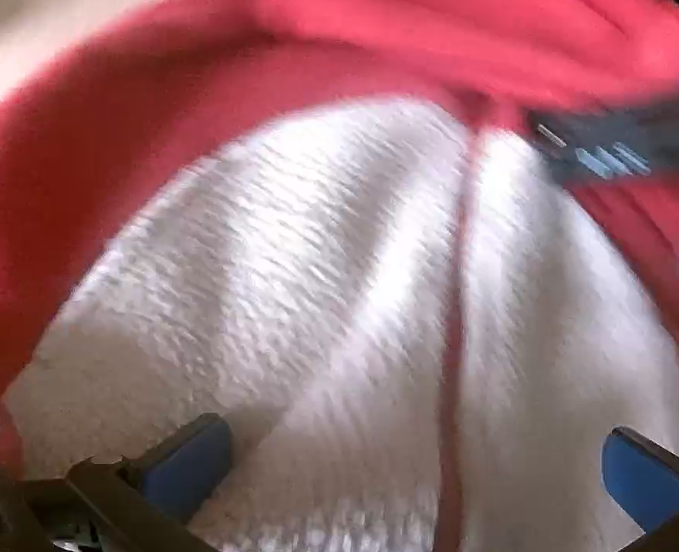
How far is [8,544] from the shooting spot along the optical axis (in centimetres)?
6.6

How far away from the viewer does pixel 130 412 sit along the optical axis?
5.69 inches

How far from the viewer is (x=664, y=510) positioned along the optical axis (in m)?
0.094

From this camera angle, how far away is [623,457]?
11.4 cm

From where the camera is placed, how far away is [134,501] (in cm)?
8.7

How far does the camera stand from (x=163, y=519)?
82 mm

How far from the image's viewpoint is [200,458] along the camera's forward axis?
0.402 ft

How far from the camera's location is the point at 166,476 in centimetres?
10.7

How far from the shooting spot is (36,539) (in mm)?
69
